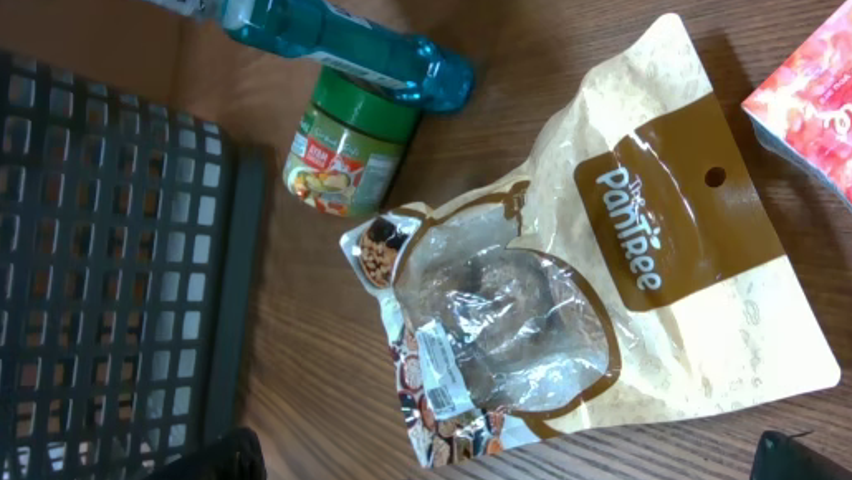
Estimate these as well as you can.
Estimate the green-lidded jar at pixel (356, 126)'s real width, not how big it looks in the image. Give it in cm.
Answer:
About 6.4 centimeters.
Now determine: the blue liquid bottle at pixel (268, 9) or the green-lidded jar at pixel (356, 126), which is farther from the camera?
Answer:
The green-lidded jar.
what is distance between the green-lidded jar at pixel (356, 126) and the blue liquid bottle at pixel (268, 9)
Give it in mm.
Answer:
About 89 millimeters.
